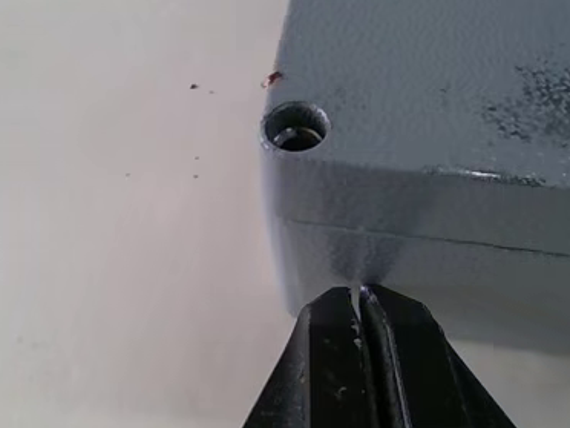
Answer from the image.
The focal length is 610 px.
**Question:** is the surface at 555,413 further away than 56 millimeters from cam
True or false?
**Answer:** True

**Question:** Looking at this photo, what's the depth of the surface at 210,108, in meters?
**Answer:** It's about 0.152 meters away.

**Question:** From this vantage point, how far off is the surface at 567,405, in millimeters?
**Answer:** 112 millimeters, roughly.

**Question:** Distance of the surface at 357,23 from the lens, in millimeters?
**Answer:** That's 85 millimeters.

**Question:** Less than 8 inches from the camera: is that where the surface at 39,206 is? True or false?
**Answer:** True

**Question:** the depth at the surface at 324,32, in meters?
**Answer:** 0.083 meters, roughly.

